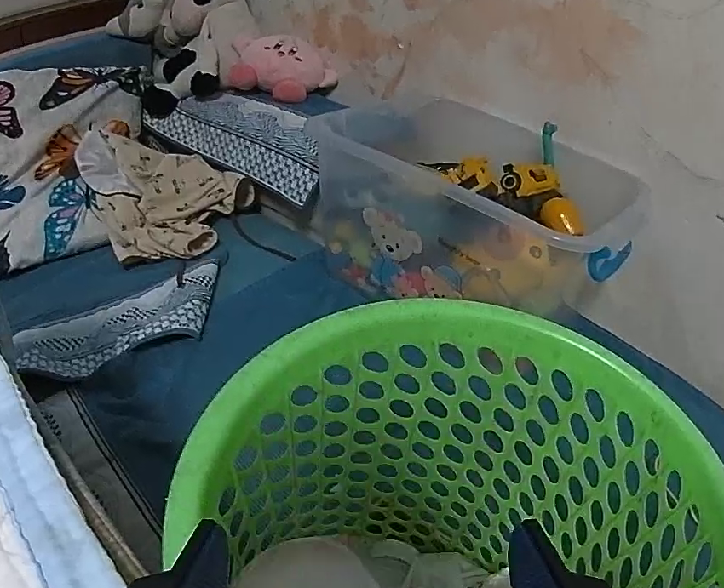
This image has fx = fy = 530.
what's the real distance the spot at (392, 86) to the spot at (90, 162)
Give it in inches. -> About 23.1 in.
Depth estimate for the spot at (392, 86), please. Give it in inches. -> The depth is 38.0 in.
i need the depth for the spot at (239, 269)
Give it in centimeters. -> About 84.1 cm.
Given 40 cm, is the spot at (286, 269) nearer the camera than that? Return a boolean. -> False
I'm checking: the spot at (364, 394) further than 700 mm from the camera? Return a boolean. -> False
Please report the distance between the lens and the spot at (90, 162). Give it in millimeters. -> The spot at (90, 162) sits about 891 mm away.
